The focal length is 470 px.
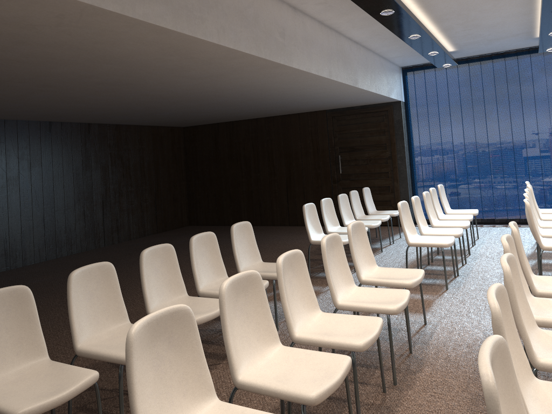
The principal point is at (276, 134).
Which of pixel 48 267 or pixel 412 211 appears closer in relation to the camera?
pixel 48 267

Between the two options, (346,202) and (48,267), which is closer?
(346,202)

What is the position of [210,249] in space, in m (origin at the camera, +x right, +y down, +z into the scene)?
(-0.57, 1.00, 4.11)

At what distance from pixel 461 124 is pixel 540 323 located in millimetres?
6734

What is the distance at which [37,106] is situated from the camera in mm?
6633

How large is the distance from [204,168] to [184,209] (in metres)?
1.14

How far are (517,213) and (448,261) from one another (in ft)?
10.4

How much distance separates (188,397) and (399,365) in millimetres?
1865

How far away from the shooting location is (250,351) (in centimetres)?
240

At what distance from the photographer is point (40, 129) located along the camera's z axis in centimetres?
839

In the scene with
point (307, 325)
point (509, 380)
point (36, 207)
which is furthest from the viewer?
point (36, 207)

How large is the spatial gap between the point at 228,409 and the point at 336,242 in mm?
1788

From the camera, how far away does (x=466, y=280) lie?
206 inches

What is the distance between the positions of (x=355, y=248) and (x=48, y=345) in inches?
111

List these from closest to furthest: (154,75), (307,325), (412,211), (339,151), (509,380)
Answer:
(509,380), (307,325), (154,75), (412,211), (339,151)

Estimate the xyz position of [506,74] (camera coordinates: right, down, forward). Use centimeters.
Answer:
(420, -108, 859)

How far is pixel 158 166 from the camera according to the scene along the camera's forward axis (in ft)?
35.9

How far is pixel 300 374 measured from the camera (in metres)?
2.25

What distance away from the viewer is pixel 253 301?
2.53 m

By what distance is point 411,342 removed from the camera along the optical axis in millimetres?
3565

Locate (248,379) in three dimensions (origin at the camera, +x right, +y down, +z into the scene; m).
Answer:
(-0.13, 1.14, 2.19)

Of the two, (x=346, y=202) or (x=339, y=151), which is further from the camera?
(x=339, y=151)

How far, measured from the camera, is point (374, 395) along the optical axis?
2.88 m
